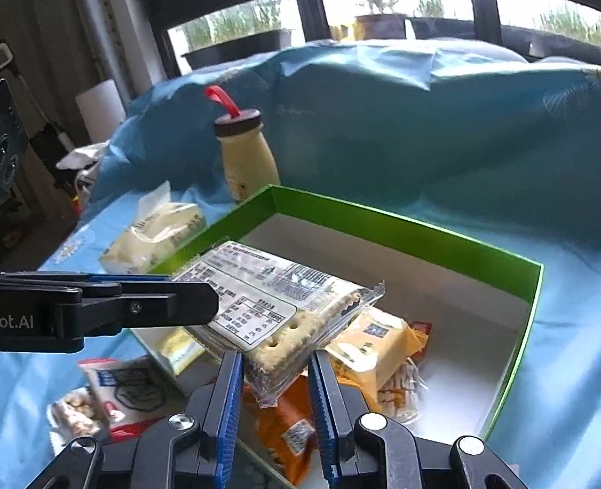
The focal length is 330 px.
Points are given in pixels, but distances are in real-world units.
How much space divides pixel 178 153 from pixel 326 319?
56.8 cm

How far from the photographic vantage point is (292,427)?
0.147 m

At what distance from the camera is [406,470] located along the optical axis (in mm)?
58

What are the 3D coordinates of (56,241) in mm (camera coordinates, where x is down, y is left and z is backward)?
(-49, 1333, -1454)

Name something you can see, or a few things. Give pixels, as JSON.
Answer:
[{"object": "box", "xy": [528, 316]}]

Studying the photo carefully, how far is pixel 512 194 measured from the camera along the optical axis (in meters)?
0.336

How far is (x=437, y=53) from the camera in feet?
1.283

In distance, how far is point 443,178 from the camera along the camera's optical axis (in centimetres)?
38.1

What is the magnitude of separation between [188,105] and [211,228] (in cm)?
38.1

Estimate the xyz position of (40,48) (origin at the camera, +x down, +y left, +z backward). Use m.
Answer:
(-0.941, 1.138, -0.940)

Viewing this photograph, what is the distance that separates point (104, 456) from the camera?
58 millimetres

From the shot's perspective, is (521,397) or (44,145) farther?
(44,145)

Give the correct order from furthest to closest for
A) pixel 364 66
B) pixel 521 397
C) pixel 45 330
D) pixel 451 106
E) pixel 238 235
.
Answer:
pixel 364 66 → pixel 451 106 → pixel 238 235 → pixel 521 397 → pixel 45 330

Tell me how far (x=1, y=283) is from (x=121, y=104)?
1.251 m

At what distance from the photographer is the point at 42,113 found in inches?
39.20

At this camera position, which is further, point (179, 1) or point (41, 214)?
point (41, 214)

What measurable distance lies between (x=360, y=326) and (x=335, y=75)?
1.252 ft

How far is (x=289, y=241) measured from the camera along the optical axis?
365 millimetres
